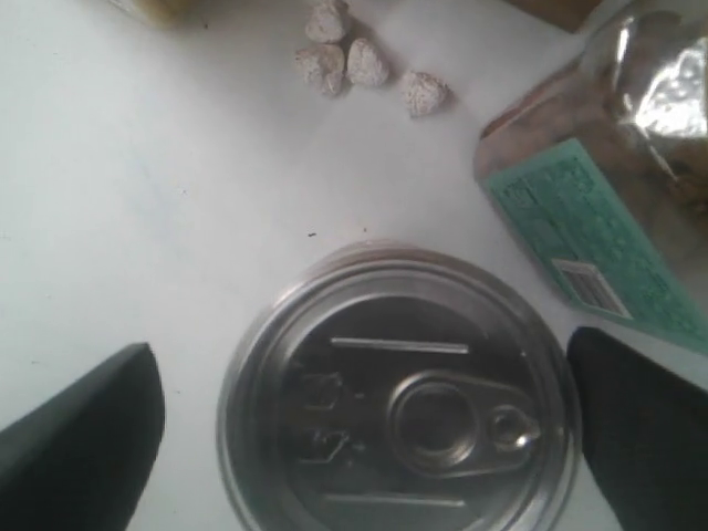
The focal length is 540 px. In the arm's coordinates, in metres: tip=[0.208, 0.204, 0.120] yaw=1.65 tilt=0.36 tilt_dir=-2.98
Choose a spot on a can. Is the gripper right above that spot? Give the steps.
Can: at (399, 409)
Going straight down, the gripper lands at: (350, 385)
Error right in the picture ≈ 0.009 m
Error up in the picture ≈ 0.000 m
Picture right, in the arm's axes = (cos(yaw), sin(yaw)) = (cos(1.65), sin(1.65)) = (-0.079, 0.997)
Picture up, in the arm's axes = (-sin(yaw), cos(yaw)) = (-0.997, -0.079)
Move = error right × picture right + error up × picture up = 0.009 × (-0.079, 0.997) + 0.000 × (-0.997, -0.079) = (-0.001, 0.009) m
Target = tip + move = (0.208, 0.204) + (-0.001, 0.009) = (0.207, 0.213) m
Length of the move = √((-0.001)² + 0.009²) = 0.009 m
Lined up (within 0.02 m)? 0.009 < 0.02, so yes
